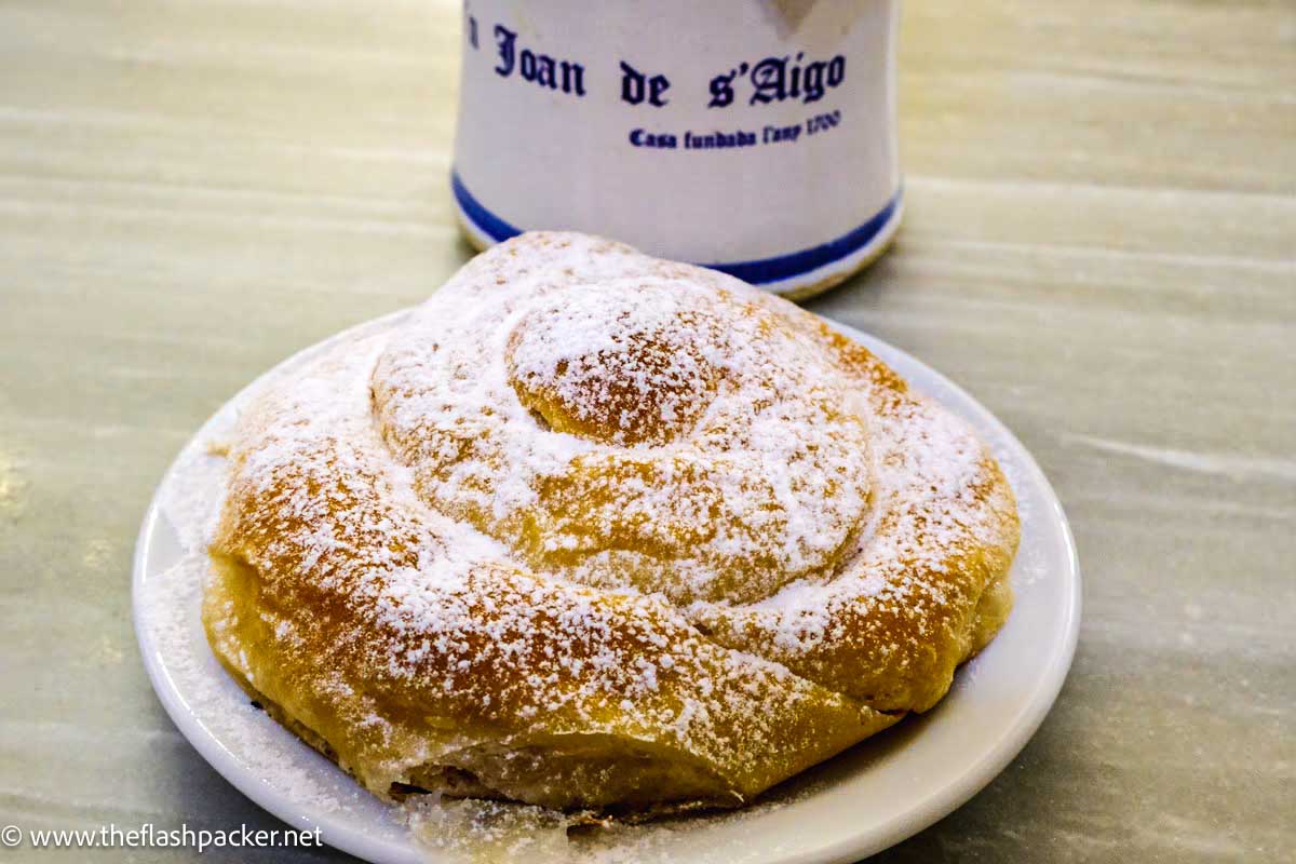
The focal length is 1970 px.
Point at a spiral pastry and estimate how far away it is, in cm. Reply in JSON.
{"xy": [598, 538], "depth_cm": 29.9}
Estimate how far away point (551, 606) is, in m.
0.29
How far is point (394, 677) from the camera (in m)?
0.29
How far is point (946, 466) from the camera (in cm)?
32.7
